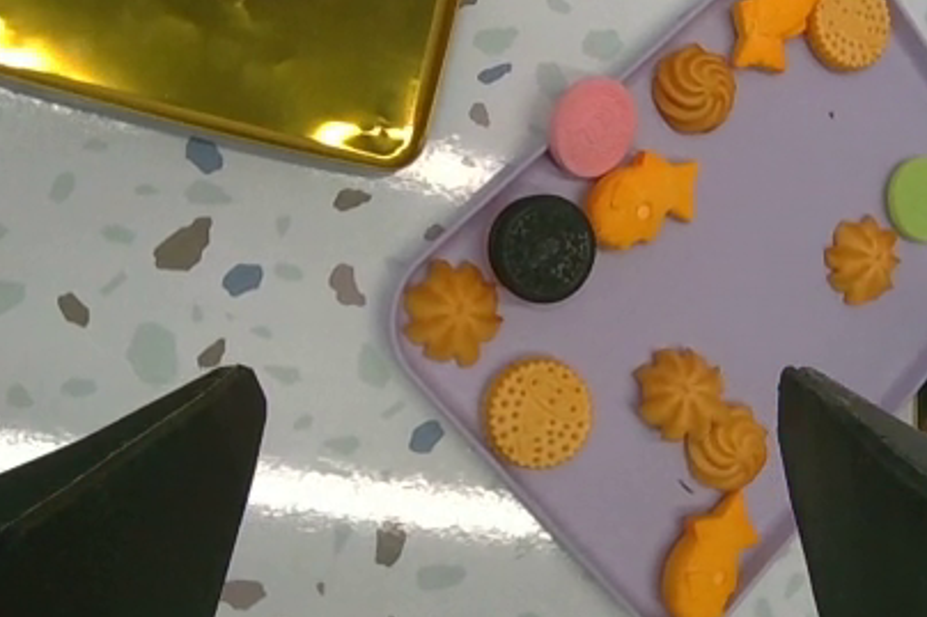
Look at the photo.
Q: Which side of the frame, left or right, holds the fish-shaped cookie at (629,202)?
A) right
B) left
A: A
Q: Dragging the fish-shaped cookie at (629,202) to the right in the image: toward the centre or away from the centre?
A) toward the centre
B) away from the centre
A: B
